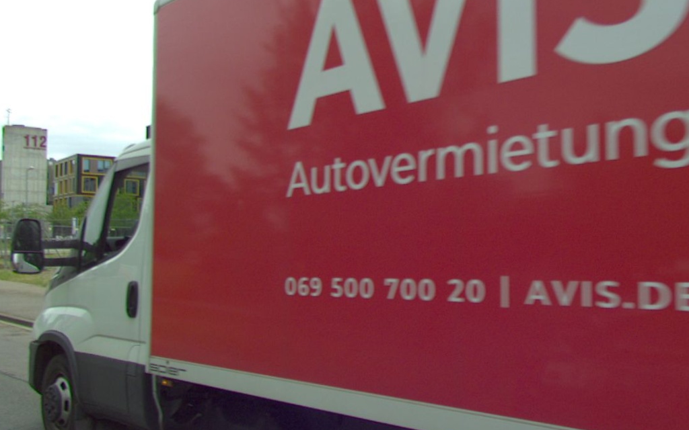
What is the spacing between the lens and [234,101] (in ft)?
12.0

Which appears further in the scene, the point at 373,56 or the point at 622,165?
the point at 373,56

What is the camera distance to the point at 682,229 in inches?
71.0

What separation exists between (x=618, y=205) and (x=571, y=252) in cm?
20

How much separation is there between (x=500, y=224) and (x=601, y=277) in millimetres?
412

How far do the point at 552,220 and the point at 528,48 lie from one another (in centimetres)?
56

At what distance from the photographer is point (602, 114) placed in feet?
6.54

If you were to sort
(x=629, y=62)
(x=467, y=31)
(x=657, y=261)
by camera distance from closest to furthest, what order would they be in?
(x=657, y=261)
(x=629, y=62)
(x=467, y=31)

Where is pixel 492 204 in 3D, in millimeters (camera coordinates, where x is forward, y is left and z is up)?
(2301, -521, 36)

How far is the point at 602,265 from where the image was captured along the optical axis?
1.96 metres

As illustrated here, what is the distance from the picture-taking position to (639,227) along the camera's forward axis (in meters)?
1.89

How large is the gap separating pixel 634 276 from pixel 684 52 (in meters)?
0.63

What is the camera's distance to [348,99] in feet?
9.28

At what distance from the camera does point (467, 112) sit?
2.38 metres

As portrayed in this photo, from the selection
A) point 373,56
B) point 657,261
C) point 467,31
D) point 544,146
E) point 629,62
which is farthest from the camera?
point 373,56

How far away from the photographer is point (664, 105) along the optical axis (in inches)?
73.6

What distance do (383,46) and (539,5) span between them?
721 mm

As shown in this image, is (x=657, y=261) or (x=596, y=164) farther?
(x=596, y=164)

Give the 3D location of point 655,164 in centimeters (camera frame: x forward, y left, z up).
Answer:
(189, -91, 14)

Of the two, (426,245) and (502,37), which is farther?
(426,245)

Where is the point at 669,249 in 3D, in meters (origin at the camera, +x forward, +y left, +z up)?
(1.83, -0.92, -0.09)

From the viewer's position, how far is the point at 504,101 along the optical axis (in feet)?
7.42

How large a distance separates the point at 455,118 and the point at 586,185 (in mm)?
581
